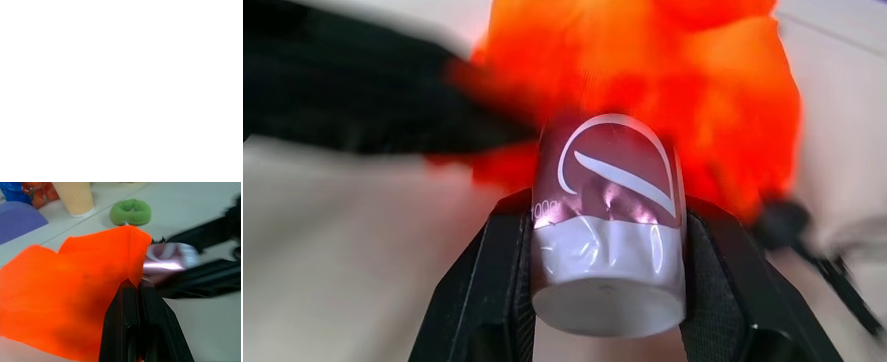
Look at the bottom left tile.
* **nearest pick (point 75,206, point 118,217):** Point 118,217.
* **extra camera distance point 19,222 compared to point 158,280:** 185 mm.
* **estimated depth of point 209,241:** 126 mm.
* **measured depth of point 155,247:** 103 mm.
